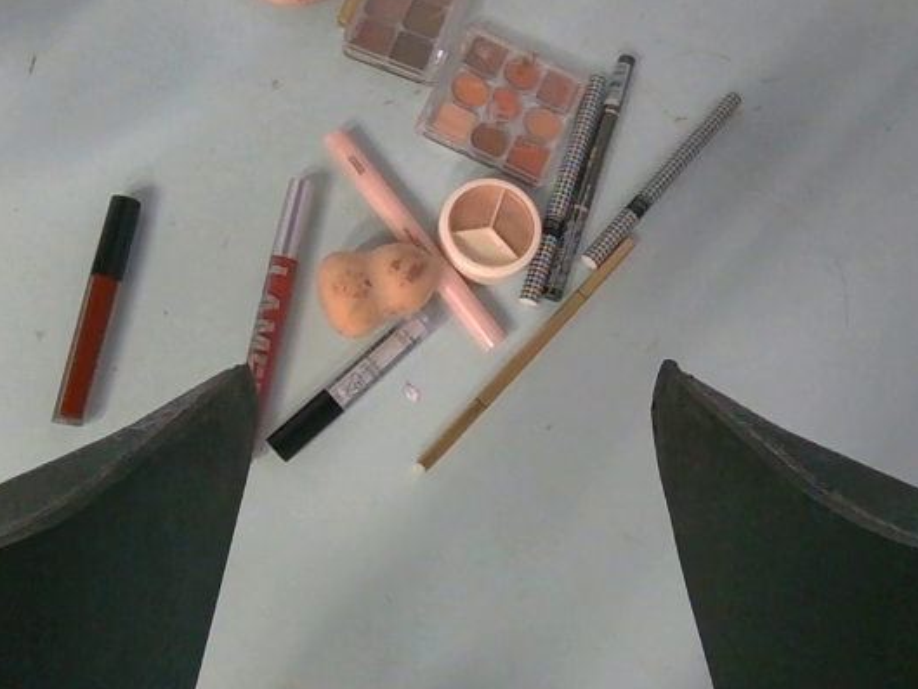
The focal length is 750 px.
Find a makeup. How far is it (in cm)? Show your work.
Position in the image: (113, 252)
Edges: (65, 425), (128, 197)
Size in the image = √((128 − 65)² + (425 − 197)²) = 237 px
Real size ≈ 10.4 cm
Distance from the camera = focal length × real size ÷ size in the image = 750 × 10.4 ÷ 237 = 32.9 cm
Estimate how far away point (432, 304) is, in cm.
35.9
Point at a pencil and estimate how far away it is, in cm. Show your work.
Position in the image: (568, 309)
Edges: (422, 465), (633, 239)
Size in the image = √((633 − 422)² + (465 − 239)²) = 309 px
Real size ≈ 15.2 cm
Distance from the camera = focal length × real size ÷ size in the image = 750 × 15.2 ÷ 309 = 36.9 cm
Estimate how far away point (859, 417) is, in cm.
37.8
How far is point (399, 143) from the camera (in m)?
0.376
